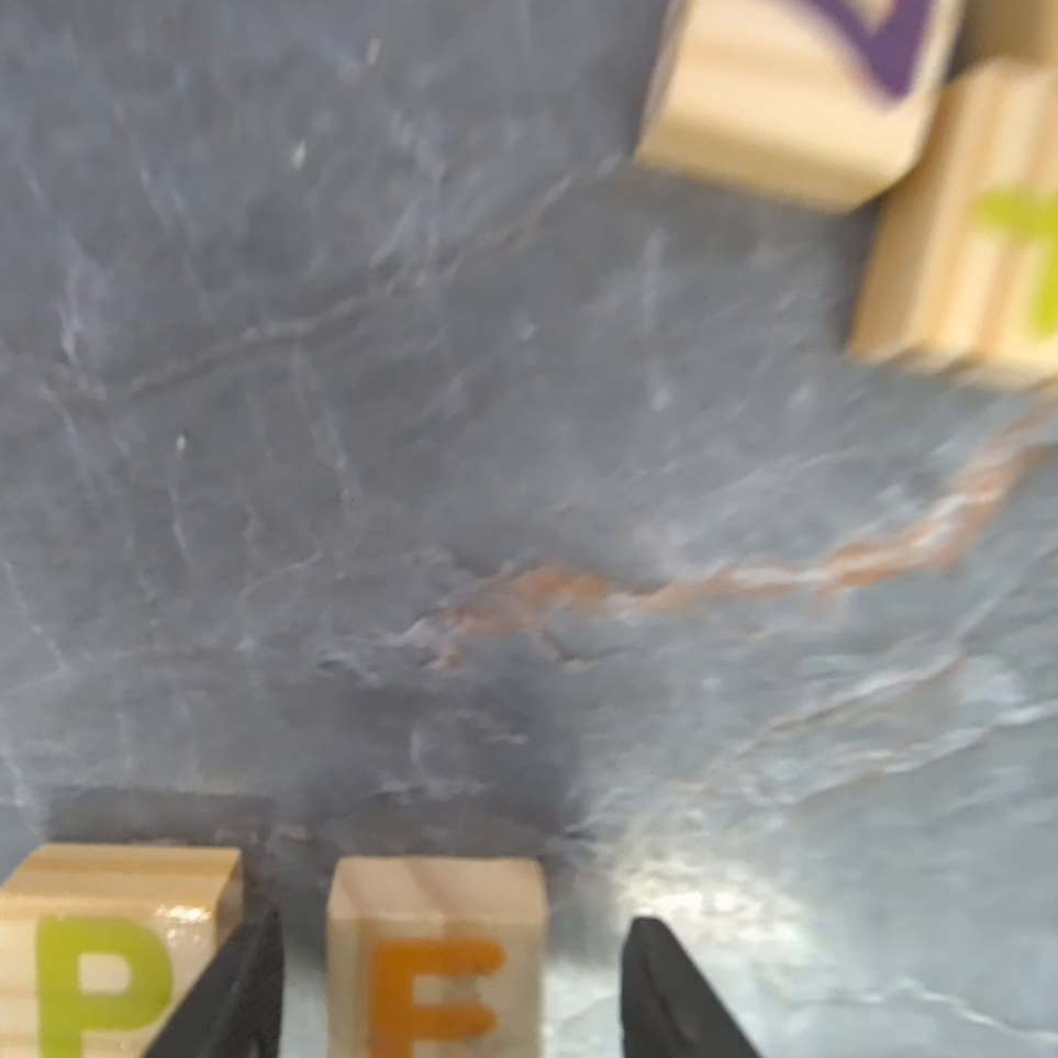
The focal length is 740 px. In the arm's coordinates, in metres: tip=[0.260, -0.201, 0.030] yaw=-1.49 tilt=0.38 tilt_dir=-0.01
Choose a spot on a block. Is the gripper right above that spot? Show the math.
Block: pixel (433, 925)
Spot straight below the gripper: (426, 954)
Offset right in the image ≈ 0.000 m
Offset up in the image ≈ 0.004 m
Image right, in the arm's axes = (cos(yaw), sin(yaw)) = (cos(-1.49), sin(-1.49)) = (0.081, -0.997)
Image up, in the arm's axes = (-sin(yaw), cos(yaw)) = (0.997, 0.081)
Move = offset right · image right + offset up · image up = 0.000 · (0.081, -0.997) + 0.004 · (0.997, 0.081) = (0.004, 0.000) m
Goal = tip + move = (0.260, -0.201) + (0.004, 0.000) = (0.264, -0.201) m
Distance to move = √(0.004² + 0.000²) = 0.004 m
Lined up (within 0.02 m)? 0.004 < 0.02, so yes
